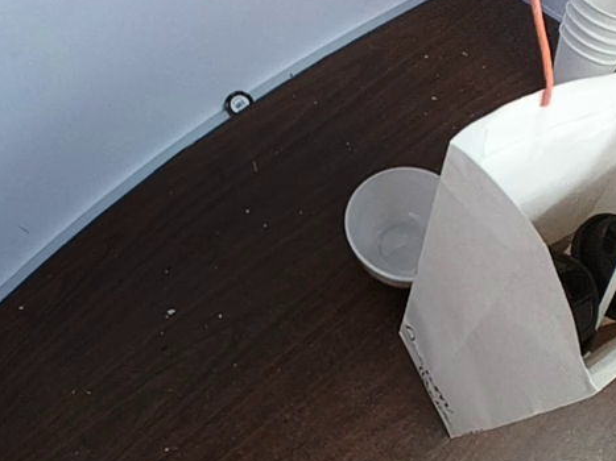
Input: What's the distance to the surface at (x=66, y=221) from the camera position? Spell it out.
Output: fifty-two centimetres
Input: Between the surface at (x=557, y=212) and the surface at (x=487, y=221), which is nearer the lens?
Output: the surface at (x=487, y=221)
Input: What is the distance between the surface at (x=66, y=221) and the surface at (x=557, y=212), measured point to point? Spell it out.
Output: fifty-four centimetres
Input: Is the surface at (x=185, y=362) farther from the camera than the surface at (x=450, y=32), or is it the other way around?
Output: the surface at (x=450, y=32)
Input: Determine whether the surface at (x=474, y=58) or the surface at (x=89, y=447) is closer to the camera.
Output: the surface at (x=89, y=447)
